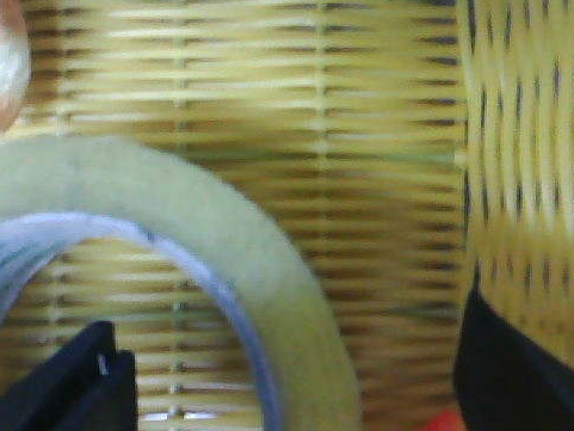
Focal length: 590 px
* **pixel x=250, y=234 depth (from camera):** 0.11 m.
* **spatial distance pixel x=273, y=159 to pixel x=180, y=392:** 0.07 m.
* **pixel x=180, y=392 camera depth:** 0.16 m.
